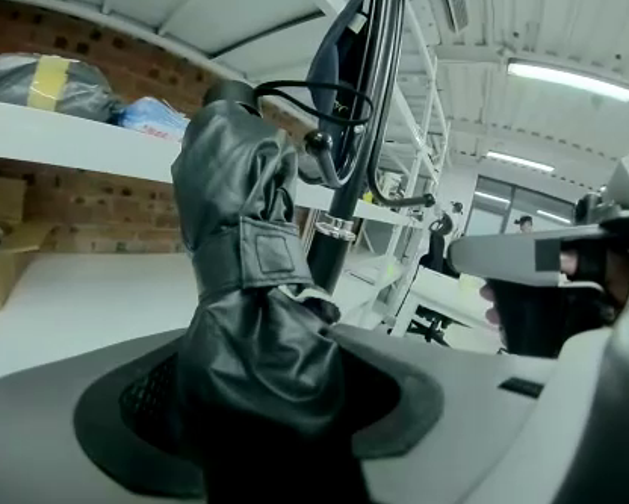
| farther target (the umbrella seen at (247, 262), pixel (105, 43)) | pixel (105, 43) |
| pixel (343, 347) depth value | 86 mm |
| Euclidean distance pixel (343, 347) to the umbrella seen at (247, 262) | 48 mm |
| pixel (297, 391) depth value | 72 mm |
